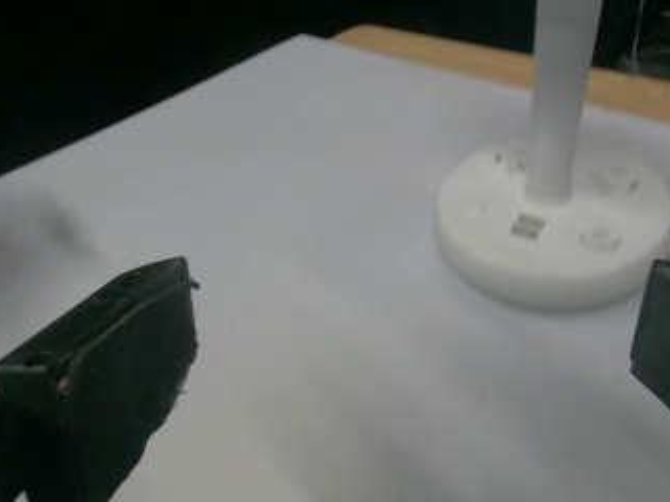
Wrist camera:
Not the pixel distance, the real one: how far is the spot at pixel 465,352 from the upright stem at 564,84? A rough figure will do.
Answer: Approximately 13 cm
Distance of the spot at pixel 84,208 from camera < 20 cm? (Y/N)
Answer: N
